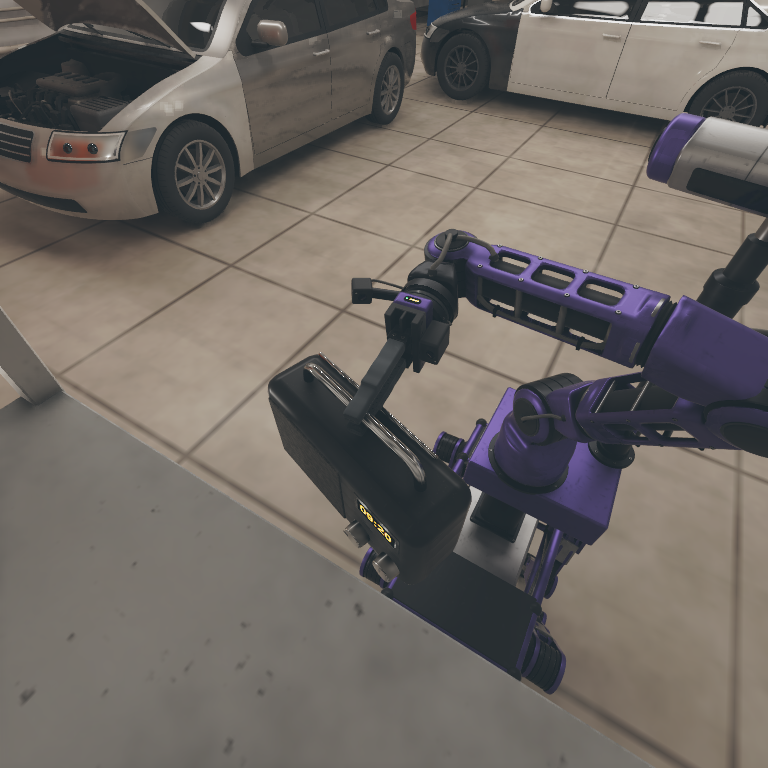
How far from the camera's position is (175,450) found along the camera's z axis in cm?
187.6

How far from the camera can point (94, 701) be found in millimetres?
281

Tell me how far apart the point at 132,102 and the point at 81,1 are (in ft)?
2.891

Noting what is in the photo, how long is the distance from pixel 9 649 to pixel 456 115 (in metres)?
6.150

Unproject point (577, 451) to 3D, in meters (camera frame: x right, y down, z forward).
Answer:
(0.394, 0.137, 0.878)

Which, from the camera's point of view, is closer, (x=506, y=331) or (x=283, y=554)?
(x=283, y=554)

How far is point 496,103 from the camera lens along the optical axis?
5.663 metres

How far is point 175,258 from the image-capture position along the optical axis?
9.527 ft

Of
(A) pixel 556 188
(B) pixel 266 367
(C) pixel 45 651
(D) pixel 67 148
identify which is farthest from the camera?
(A) pixel 556 188

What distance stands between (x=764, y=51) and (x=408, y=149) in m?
3.469

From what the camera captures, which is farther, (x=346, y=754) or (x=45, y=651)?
(x=45, y=651)

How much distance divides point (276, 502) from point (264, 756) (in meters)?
1.524

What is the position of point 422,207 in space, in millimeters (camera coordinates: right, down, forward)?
(316, -1450, 3541)

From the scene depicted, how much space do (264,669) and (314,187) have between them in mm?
3960

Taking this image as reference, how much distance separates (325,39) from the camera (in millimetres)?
3597

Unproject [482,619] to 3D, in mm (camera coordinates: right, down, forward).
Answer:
(219, 524, 959)

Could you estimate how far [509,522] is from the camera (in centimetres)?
104.7

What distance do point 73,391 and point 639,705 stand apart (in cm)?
258.4

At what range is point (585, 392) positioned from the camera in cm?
62.6

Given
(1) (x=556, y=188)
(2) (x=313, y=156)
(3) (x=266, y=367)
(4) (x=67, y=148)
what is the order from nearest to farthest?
(3) (x=266, y=367)
(4) (x=67, y=148)
(1) (x=556, y=188)
(2) (x=313, y=156)

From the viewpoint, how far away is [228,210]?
11.134 feet

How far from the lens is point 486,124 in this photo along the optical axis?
505.8 cm

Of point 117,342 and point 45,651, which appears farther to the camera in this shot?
point 117,342
